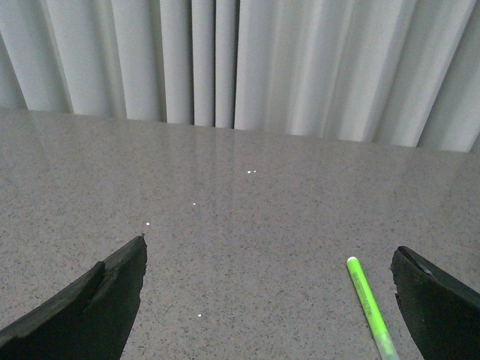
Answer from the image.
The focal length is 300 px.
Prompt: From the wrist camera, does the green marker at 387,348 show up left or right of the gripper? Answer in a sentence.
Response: Aligning the TCP with the green marker at 387,348 requires a shift to the right.

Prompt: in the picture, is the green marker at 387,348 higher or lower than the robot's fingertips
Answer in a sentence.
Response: The green marker at 387,348 is lower in the picture.

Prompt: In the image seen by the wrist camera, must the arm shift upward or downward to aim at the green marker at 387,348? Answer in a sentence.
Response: To aim directly at the green marker at 387,348, the end effector must shift, in its own camera frame, down.

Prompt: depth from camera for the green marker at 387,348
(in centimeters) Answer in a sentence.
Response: In camera coordinates, the green marker at 387,348 has a depth of 28.2 centimetres.

